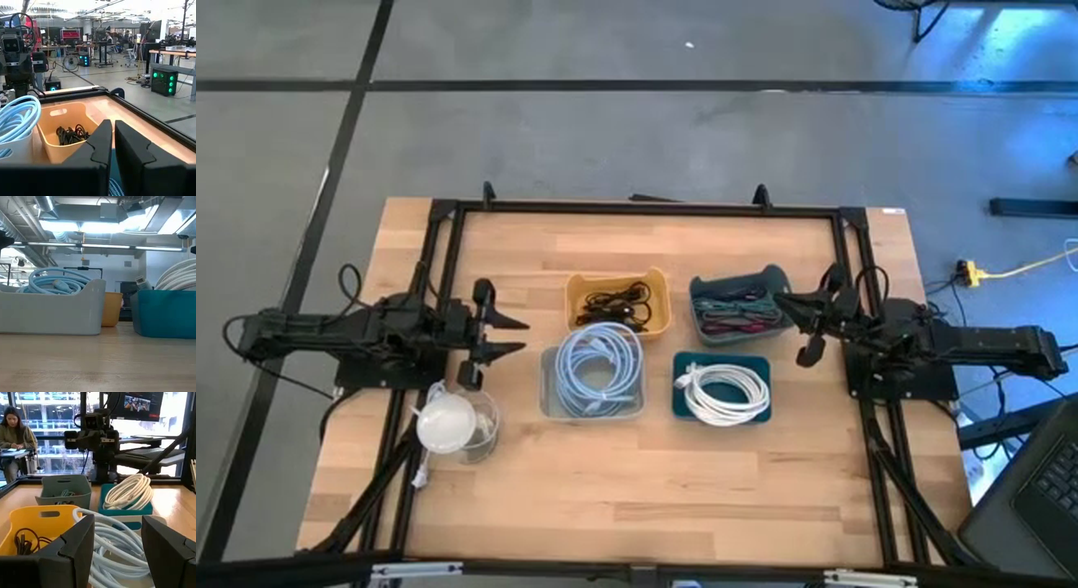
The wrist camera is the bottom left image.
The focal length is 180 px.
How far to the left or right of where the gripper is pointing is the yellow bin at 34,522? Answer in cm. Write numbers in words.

Sixteen centimetres to the left

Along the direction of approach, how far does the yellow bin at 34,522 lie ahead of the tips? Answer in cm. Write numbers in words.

Twenty-four centimetres

